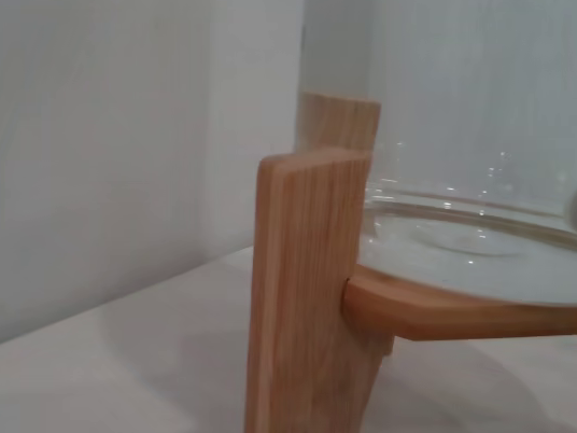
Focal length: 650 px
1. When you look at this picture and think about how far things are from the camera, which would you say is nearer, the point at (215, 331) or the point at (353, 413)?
point at (353, 413)
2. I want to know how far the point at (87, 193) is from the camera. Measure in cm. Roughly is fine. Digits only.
37
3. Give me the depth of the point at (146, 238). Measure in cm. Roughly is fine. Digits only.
41
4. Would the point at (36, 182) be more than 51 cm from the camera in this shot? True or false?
false
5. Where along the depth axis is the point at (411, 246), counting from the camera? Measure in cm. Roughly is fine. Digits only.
23
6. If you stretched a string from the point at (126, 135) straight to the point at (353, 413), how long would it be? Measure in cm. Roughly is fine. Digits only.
22
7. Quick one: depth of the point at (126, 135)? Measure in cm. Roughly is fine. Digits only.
38
